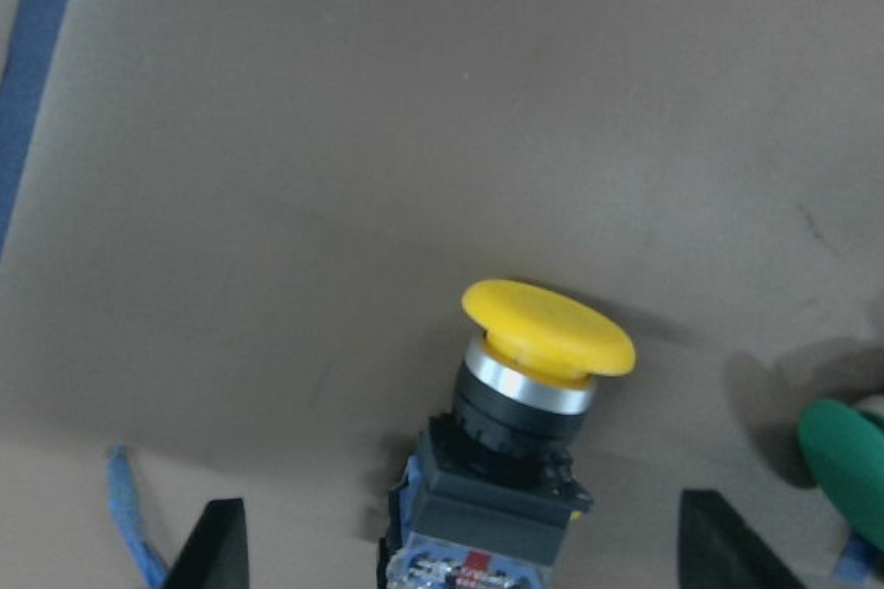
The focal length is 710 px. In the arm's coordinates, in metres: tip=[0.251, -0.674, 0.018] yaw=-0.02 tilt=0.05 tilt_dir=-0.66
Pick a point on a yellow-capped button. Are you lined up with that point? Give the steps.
Yellow-capped button: at (545, 334)
Going straight down, the gripper lands at: (456, 511)
Offset right in the picture ≈ 0.017 m
Offset up in the picture ≈ 0.043 m
Picture right, in the arm's axes = (cos(yaw), sin(yaw)) = (cos(-0.02), sin(-0.02)) = (1.000, -0.020)
Picture up, in the arm's axes = (-sin(yaw), cos(yaw)) = (0.020, 1.000)
Move = offset right · picture right + offset up · picture up = 0.017 · (1.000, -0.020) + 0.043 · (0.020, 1.000) = (0.018, 0.043) m
New position = tip + move = (0.251, -0.674) + (0.018, 0.043) = (0.269, -0.631) m
Length of the move = √(0.018² + 0.043²) = 0.047 m
Lined up (within 0.02 m)? 0.047 ≥ 0.02, so no
